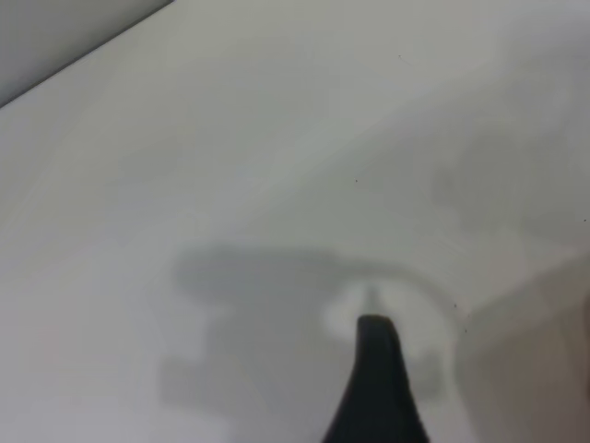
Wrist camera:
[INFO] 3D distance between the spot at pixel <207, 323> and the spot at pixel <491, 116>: 0.199 metres
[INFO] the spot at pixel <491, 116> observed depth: 0.328 metres
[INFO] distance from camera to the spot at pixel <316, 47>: 0.345 metres
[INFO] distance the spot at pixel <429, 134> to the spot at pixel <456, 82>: 0.035 metres
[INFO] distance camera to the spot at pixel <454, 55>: 0.336 metres
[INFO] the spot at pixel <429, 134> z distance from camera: 0.329 metres
